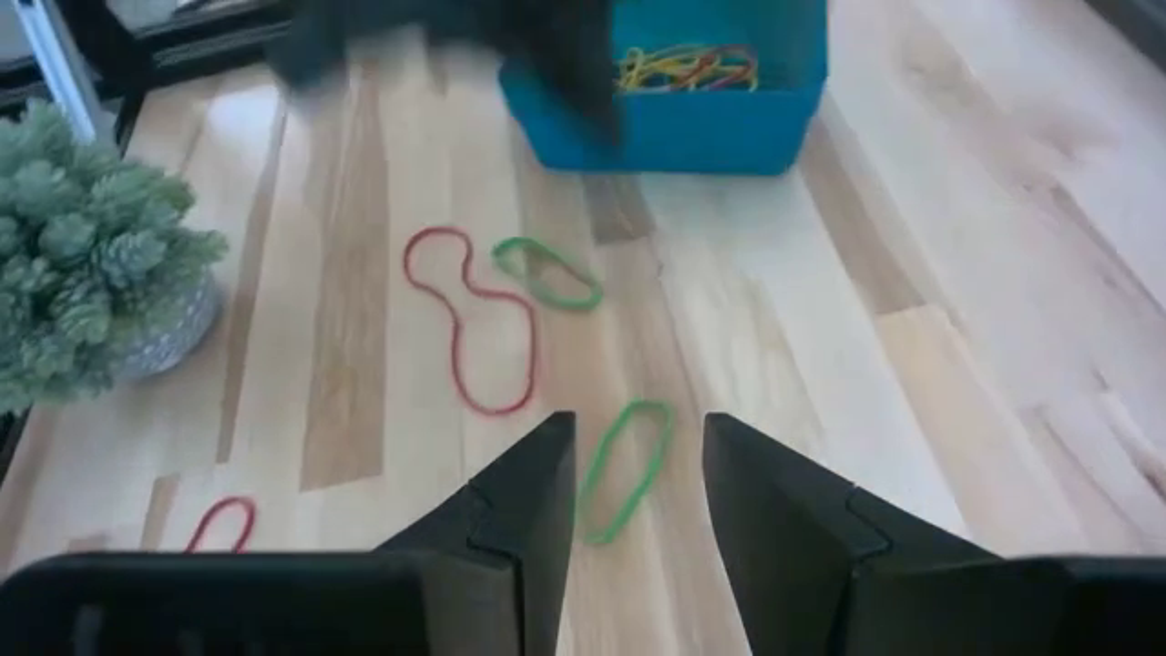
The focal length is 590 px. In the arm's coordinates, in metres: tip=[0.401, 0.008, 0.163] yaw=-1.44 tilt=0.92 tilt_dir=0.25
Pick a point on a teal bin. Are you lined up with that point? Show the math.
Teal bin: pixel (731, 130)
Where the gripper would land if lowered vertically: (669, 584)
Error right in the picture ≈ 0.051 m
Error up in the picture ≈ 0.229 m
Picture right, in the arm's axes = (cos(yaw), sin(yaw)) = (cos(-1.44), sin(-1.44)) = (0.130, -0.991)
Picture up, in the arm's axes = (-sin(yaw), cos(yaw)) = (0.991, 0.130)
Move = error right × picture right + error up × picture up = 0.051 × (0.130, -0.991) + 0.229 × (0.991, 0.130) = (0.234, -0.021) m
Goal = tip + move = (0.401, 0.008) + (0.234, -0.021) = (0.635, -0.013) m
Distance to move = √(0.234² + (-0.021)²) = 0.235 m
Lined up (within 0.02 m)? 0.235 ≥ 0.02, so no
